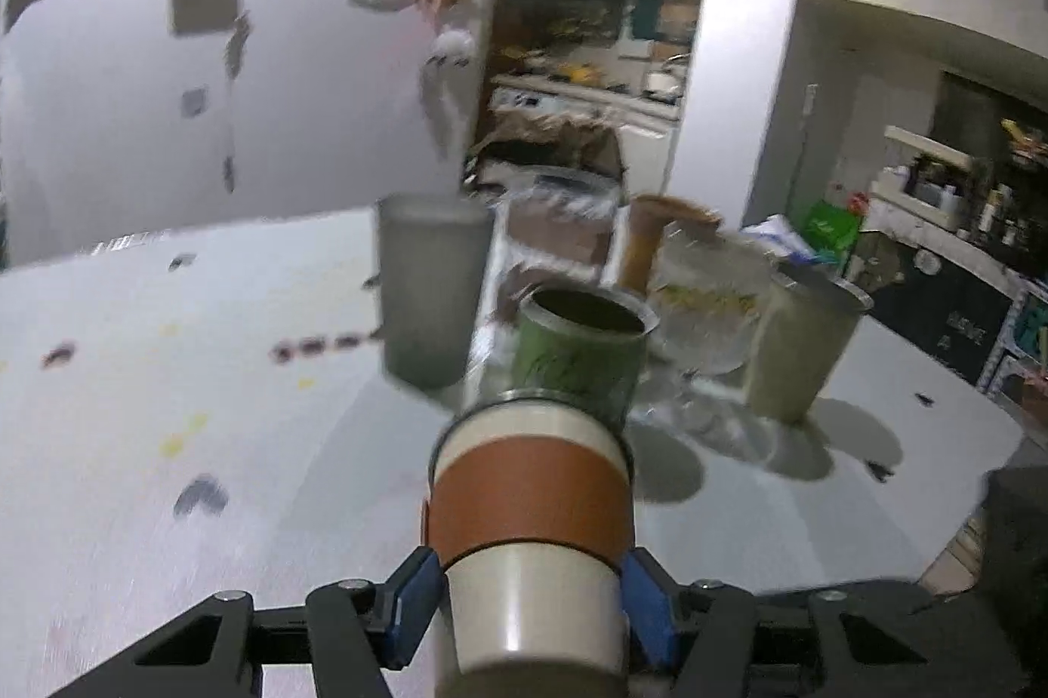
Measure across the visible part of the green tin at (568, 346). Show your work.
True span ≈ 6.8 cm
Edge pixels: (514, 329), (642, 370)
Apparent span = √((642 - 514)² + (370 - 329)²) = 134 px
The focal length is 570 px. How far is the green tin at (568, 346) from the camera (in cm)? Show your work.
Distance from the camera = focal length × true span / apparent span = 570 × 6.8 / 134 = 28.9 cm
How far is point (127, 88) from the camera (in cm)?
74.2
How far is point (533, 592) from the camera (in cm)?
12.5
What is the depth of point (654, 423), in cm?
35.1
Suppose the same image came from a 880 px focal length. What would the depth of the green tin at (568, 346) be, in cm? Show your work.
Distance from the camera = focal length × true span / apparent span = 880 × 6.8 / 134 = 44.7 cm
